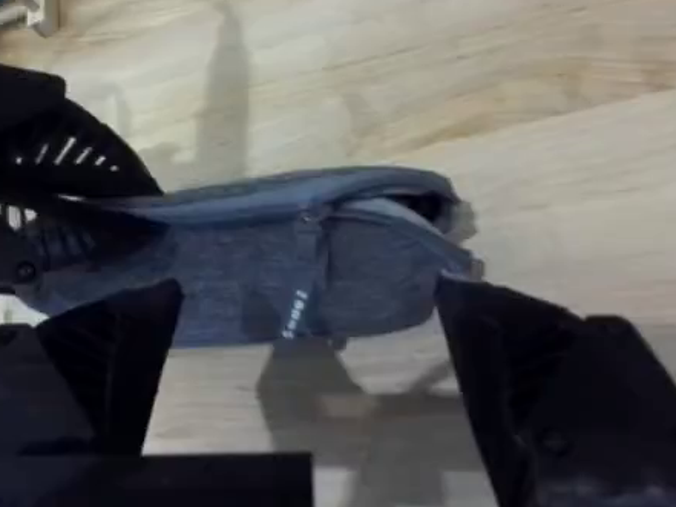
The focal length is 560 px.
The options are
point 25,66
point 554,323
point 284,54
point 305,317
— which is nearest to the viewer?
point 554,323

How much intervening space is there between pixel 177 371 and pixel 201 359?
0.02 meters

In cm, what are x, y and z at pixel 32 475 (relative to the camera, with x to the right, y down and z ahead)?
(-5.5, 4.0, 9.7)

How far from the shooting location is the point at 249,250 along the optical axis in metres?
0.25

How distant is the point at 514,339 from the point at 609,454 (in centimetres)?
4.2

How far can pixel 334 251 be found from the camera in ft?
0.79

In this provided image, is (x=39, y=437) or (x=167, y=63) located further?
(x=167, y=63)

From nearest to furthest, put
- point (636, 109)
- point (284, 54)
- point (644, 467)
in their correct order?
point (644, 467)
point (636, 109)
point (284, 54)

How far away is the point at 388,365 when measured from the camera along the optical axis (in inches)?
11.18

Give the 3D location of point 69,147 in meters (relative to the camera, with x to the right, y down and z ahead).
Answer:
(-0.113, -0.045, 0.229)

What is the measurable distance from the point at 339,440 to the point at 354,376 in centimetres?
3.3

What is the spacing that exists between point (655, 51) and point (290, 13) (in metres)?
0.21

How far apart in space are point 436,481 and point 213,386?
126mm

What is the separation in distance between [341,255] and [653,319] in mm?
142

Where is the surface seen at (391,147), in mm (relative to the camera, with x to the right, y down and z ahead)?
(29, -59, 312)

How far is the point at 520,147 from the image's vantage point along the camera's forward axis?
0.959ft

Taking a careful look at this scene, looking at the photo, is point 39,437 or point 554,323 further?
point 554,323

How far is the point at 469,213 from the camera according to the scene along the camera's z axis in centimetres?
29.1

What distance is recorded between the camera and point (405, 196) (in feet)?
0.77

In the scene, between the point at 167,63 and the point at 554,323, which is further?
the point at 167,63

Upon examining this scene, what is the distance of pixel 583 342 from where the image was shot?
0.14 meters

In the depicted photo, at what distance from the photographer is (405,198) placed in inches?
9.29

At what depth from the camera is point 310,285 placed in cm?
24.8
